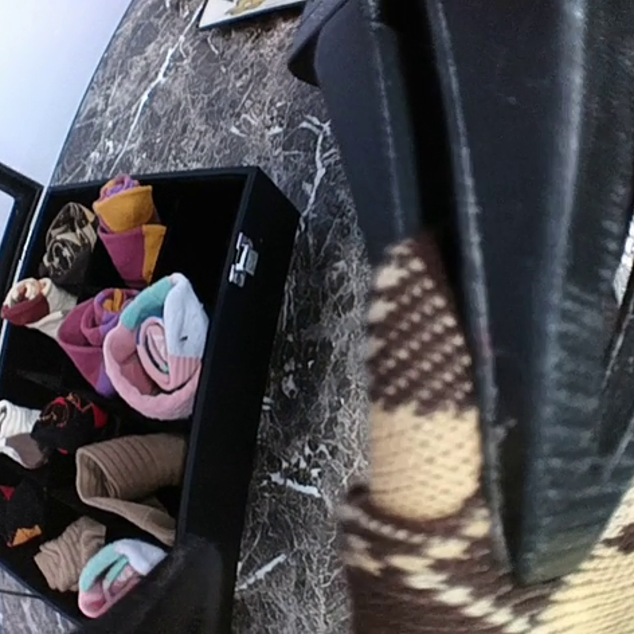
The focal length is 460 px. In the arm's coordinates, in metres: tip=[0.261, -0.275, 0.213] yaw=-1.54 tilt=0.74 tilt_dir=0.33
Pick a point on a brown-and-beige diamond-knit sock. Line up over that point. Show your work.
Brown-and-beige diamond-knit sock: pixel (423, 570)
Going straight down, the gripper lands at: (447, 481)
Offset right in the picture ≈ 0.020 m (measured parallel to the ground, though from here the point appears left of the landing spot)
Offset up in the picture ≈ 0.012 m (measured parallel to the ground, though from here the point appears below the landing spot)
Picture right, in the arm's axes = (cos(yaw), sin(yaw)) = (cos(-1.54), sin(-1.54)) = (0.031, -1.000)
Picture up, in the arm's axes = (-sin(yaw), cos(yaw)) = (1.000, 0.031)
Move = offset right · picture right + offset up · picture up = 0.020 · (0.031, -1.000) + 0.012 · (1.000, 0.031) = (0.013, -0.020) m
Goal = tip + move = (0.261, -0.275) + (0.013, -0.020) = (0.274, -0.295) m
Length of the move = √(0.013² + (-0.020)²) = 0.024 m
Lined up before moving (within 0.02 m)? 0.024 ≥ 0.02, so no
